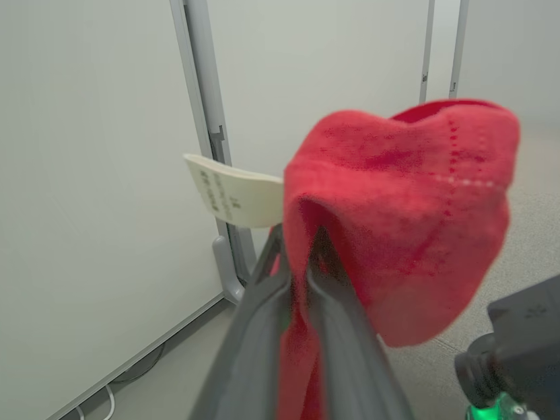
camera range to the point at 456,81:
51.0 in
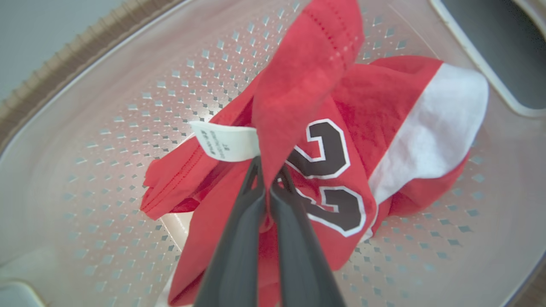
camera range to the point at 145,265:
6.9 in
